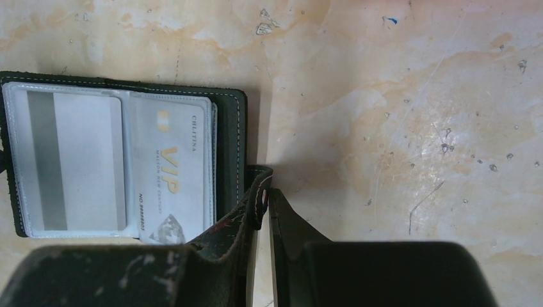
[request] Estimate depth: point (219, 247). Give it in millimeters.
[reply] Estimated at 73 mm.
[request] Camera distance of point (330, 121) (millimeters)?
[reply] It's about 136 mm away.
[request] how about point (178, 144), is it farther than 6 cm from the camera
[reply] yep
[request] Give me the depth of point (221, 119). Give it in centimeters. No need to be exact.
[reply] Its depth is about 14 cm.
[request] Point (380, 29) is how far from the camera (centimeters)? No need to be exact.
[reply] It's 12 cm away.
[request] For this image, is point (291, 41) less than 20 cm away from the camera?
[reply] yep
